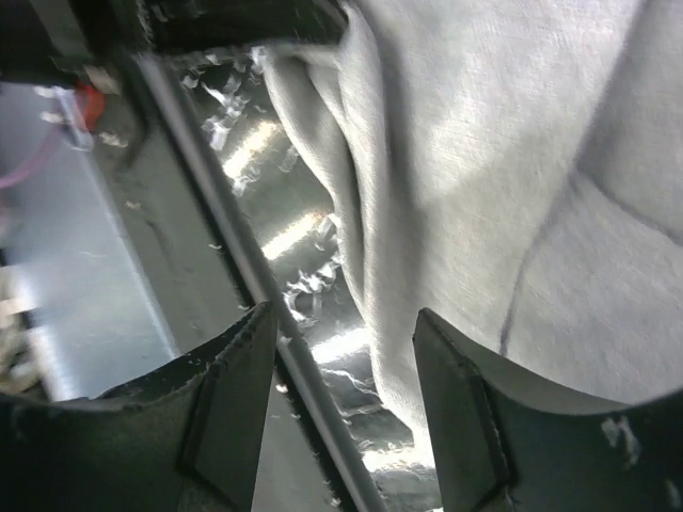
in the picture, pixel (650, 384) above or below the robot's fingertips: below
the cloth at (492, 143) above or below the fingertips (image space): above
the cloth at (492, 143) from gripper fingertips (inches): 3.4
